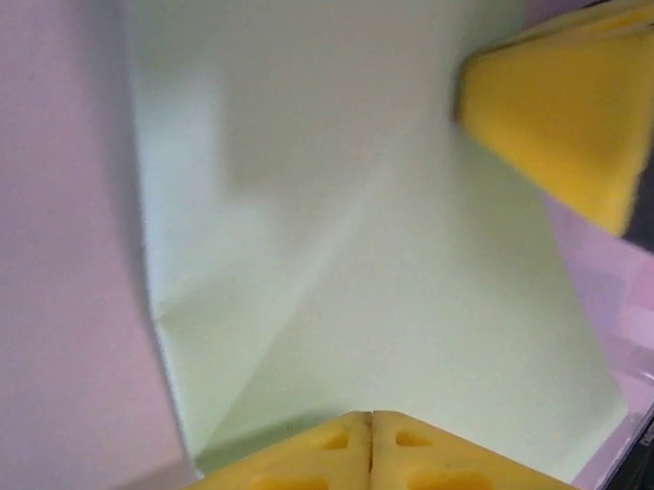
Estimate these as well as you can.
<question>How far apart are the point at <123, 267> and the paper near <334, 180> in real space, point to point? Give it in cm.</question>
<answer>~3.7 centimetres</answer>
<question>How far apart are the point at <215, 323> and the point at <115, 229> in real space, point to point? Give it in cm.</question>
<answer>~2.2 centimetres</answer>
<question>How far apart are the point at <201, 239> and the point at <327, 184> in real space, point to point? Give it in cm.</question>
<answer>~2.4 centimetres</answer>
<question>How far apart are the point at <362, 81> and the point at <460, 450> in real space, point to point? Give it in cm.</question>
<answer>~6.0 centimetres</answer>
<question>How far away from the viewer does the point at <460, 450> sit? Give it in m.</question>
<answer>~0.075 metres</answer>
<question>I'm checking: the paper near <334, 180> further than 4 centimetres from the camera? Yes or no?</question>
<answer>Yes</answer>
